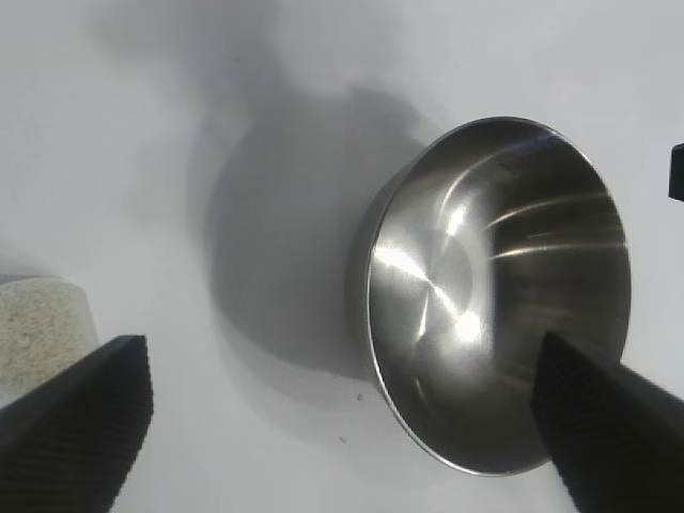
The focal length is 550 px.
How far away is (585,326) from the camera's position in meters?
0.354

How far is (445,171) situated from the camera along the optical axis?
13.58 inches

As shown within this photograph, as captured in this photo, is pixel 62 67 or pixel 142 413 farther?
pixel 62 67

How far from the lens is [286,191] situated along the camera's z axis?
1.214ft

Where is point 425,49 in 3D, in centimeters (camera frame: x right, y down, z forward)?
(5.7, -14.1, 41.1)

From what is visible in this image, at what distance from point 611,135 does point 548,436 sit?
17.26 inches

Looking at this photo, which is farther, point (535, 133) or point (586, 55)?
point (586, 55)

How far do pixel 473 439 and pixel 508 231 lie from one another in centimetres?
13.9

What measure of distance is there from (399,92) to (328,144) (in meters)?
0.069

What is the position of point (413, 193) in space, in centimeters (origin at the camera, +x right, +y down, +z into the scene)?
(4.2, -2.9, 35.7)

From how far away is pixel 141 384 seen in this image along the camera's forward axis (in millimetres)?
117

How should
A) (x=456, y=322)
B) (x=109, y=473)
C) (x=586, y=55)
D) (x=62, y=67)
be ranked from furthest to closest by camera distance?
(x=586, y=55), (x=456, y=322), (x=62, y=67), (x=109, y=473)

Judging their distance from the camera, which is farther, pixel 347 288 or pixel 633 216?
pixel 633 216

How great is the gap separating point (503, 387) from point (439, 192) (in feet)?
0.436

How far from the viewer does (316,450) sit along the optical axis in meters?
0.390

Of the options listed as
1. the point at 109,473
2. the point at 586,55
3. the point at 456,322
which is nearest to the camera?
the point at 109,473

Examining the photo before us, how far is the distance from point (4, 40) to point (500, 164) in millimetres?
290

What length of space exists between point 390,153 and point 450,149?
90 mm

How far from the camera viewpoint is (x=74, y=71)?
31.5cm

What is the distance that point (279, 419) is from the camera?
376 mm

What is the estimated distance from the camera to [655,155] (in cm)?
50.9

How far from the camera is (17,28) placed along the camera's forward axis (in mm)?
302

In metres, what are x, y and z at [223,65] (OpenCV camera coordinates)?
(-0.081, -0.112, 0.357)
